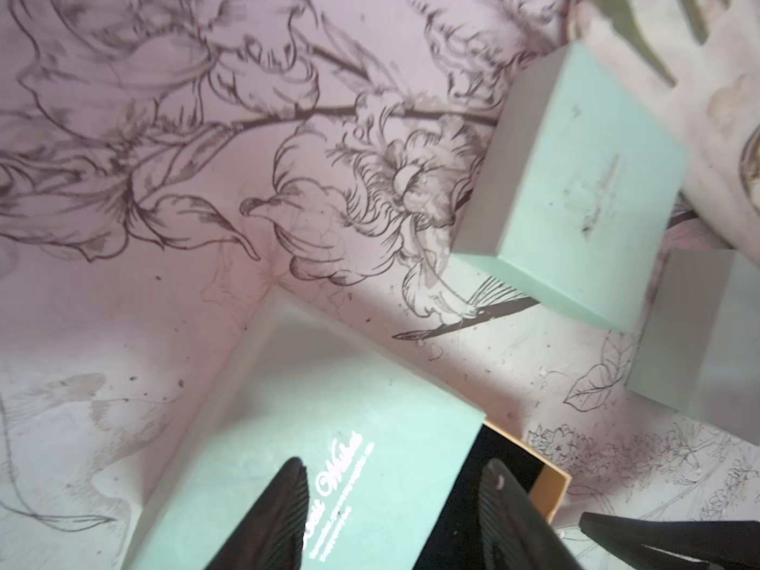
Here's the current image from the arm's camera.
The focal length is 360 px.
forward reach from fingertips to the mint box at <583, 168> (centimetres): 10
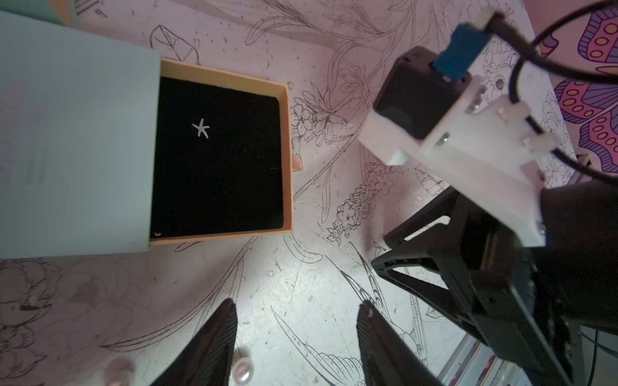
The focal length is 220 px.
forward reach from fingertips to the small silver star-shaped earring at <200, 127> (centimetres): 7
